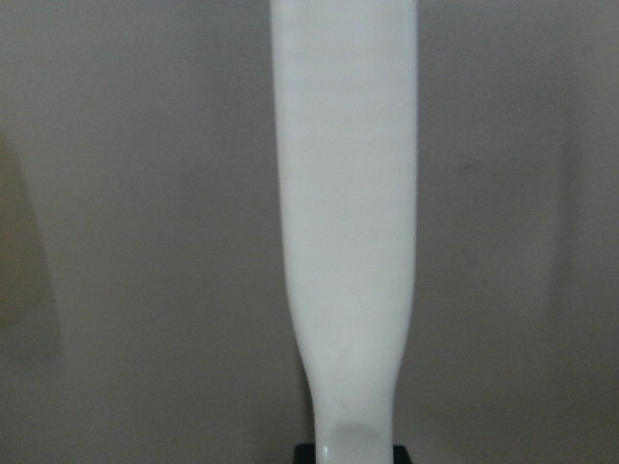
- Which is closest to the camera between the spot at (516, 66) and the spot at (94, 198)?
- The spot at (516, 66)
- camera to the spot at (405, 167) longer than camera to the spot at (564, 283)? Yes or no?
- No
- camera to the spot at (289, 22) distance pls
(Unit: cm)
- 11.6 cm
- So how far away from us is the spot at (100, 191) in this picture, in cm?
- 29.4 cm
